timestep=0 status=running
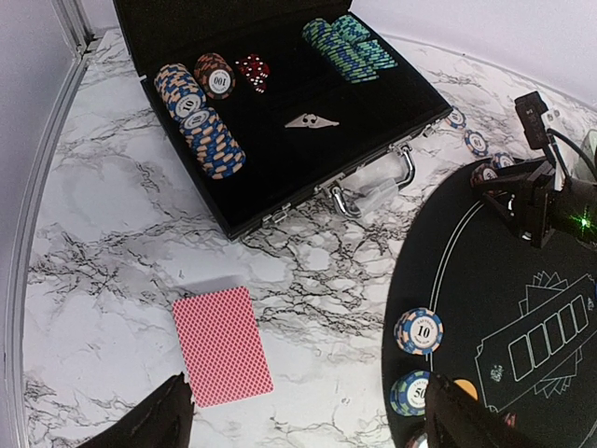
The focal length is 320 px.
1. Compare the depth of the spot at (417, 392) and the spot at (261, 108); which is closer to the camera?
The spot at (417, 392)
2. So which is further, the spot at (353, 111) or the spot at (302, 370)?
The spot at (353, 111)
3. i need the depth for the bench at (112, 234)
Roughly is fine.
0.26 m
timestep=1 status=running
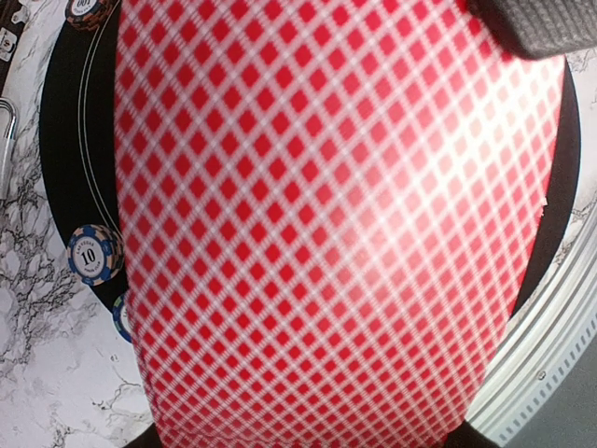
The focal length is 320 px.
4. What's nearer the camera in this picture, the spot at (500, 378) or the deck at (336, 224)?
The deck at (336, 224)
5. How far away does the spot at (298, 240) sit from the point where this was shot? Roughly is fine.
0.04 m
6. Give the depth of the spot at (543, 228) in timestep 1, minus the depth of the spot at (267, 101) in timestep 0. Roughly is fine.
-0.10 m
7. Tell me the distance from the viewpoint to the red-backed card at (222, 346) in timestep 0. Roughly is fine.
0.23 m
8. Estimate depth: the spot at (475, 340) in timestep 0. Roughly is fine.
0.28 m
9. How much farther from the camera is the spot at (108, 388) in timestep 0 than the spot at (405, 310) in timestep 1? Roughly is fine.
0.17 m
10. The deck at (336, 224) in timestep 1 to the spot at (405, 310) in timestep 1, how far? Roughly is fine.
0.02 m
